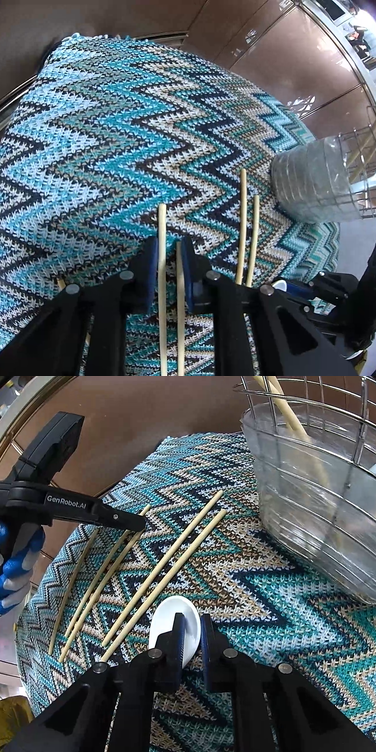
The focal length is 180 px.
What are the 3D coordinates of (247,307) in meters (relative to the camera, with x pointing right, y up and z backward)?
(0.030, -0.056, -0.067)

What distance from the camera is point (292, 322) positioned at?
0.05 metres

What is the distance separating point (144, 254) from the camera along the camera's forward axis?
0.299ft

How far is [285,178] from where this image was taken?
0.17 meters

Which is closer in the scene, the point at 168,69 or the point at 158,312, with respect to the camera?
the point at 158,312

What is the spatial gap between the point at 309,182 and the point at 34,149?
24.1 cm

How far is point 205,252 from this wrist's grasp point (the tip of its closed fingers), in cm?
3.0

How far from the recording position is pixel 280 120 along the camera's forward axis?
0.24 metres

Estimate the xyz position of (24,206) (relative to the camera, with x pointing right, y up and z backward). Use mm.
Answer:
(-110, -12, -82)

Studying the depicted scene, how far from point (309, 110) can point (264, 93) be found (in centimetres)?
72.7

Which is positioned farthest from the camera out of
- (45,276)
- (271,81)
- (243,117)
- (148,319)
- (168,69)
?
(271,81)

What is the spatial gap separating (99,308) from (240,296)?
0.06m

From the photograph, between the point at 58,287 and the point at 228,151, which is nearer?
the point at 58,287

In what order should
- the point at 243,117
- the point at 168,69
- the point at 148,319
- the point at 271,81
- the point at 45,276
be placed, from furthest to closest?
the point at 271,81 > the point at 243,117 > the point at 168,69 > the point at 148,319 > the point at 45,276

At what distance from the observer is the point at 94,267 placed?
9.7cm

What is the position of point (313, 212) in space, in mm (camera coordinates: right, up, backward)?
(151, -28, -171)

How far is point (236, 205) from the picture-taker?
16.0 centimetres

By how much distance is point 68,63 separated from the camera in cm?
11.4

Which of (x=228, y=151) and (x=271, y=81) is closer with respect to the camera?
(x=228, y=151)

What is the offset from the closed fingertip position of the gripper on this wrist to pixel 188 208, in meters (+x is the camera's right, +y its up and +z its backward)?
(0.014, 0.024, -0.008)

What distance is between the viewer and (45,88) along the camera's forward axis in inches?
3.99

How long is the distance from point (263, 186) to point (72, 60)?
0.24 m

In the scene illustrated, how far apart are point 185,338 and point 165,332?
2.2 centimetres

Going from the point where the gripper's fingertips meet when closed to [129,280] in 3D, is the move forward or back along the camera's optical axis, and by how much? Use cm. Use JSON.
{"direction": "back", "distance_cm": 6.0}

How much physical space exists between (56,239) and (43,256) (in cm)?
1.6

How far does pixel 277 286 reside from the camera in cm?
15.6

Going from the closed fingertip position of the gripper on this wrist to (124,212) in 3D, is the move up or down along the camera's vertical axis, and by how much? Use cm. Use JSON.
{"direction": "up", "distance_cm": 2.3}
